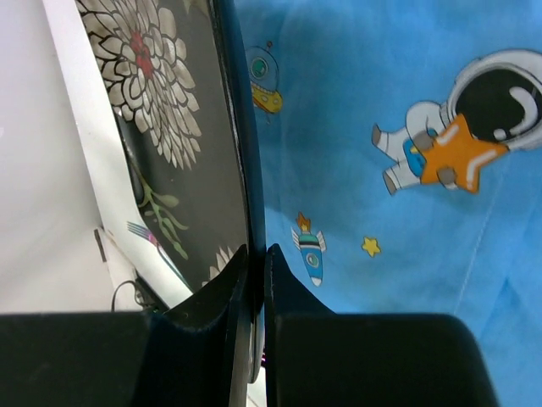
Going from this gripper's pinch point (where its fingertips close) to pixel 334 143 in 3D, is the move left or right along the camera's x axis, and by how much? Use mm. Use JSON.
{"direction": "right", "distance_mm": 41}

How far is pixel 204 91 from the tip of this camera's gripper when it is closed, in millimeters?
76

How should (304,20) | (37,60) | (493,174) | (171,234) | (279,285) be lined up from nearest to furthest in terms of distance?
(279,285)
(493,174)
(304,20)
(171,234)
(37,60)

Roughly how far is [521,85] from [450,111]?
2.5 centimetres

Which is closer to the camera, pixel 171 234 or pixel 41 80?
pixel 171 234

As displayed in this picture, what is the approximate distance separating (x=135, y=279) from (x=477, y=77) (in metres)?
0.653

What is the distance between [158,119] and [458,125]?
0.170m

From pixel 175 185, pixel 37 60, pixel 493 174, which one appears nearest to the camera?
pixel 493 174

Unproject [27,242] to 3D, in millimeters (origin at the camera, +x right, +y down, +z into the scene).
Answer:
(-496, 75, 669)

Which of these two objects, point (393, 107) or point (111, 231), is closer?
point (393, 107)

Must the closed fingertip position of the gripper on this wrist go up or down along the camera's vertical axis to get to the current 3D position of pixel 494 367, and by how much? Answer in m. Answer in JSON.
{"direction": "down", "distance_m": 0.061}

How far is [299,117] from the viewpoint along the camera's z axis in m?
0.206

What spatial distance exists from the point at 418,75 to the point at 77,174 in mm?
711

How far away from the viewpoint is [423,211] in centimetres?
16.5

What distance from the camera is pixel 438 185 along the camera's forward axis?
0.508ft

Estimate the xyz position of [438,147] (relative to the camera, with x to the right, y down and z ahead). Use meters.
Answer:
(0.074, -0.026, 0.149)

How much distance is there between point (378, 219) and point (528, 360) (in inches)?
3.66

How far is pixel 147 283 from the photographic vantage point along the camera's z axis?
2.017 feet

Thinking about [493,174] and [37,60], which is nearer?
[493,174]

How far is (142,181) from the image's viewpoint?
0.272 m

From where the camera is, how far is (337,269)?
0.744 ft

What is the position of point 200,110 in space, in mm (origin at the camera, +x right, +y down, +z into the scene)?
(-35, -47, 164)

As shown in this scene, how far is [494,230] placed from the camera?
144mm

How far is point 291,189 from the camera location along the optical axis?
23.4 centimetres

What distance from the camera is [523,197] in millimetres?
132

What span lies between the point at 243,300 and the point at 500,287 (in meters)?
0.130

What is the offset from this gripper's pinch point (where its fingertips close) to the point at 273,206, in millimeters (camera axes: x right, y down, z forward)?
(6, -19, 106)
